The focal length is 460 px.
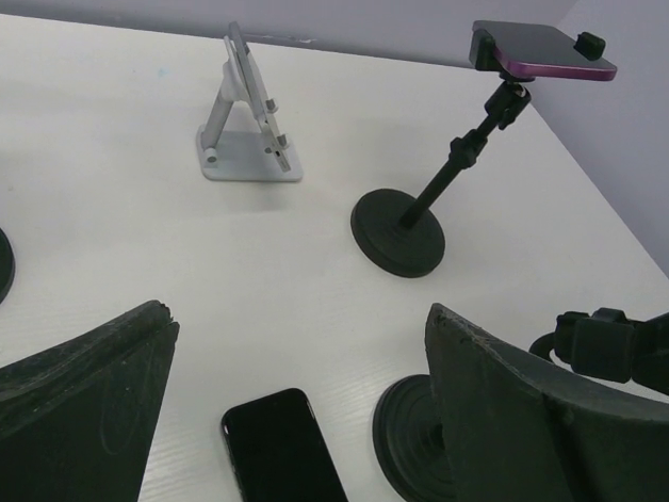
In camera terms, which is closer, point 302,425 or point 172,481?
point 172,481

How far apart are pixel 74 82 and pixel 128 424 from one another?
1.519ft

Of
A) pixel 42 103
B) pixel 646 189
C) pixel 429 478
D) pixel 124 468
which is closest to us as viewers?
pixel 124 468

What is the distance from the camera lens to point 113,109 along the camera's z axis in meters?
0.460

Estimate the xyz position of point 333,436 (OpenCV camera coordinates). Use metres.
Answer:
(-0.001, 0.147, 0.364)

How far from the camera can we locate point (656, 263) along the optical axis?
0.748 m

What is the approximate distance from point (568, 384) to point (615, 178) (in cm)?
84.1

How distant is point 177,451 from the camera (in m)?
0.312

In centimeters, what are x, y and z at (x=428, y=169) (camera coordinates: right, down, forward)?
(12.3, -10.6, 61.6)

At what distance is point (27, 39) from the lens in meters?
0.466

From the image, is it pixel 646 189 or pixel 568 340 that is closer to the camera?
pixel 568 340

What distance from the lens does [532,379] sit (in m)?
0.084

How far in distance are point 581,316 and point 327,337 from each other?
229 millimetres

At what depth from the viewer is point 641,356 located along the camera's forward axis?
207mm

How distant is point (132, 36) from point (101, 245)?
29.7 cm

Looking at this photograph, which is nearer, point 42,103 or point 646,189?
point 42,103

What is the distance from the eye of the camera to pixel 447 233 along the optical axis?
558 millimetres

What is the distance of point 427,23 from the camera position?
29.32 inches

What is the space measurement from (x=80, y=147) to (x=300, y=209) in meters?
0.218

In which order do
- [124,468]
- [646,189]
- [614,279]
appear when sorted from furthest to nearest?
[646,189]
[614,279]
[124,468]

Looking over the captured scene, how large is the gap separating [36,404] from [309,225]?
1.337ft

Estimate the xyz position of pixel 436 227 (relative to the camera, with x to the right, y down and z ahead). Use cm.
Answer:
(11.5, -2.6, 53.1)

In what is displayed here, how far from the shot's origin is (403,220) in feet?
1.640
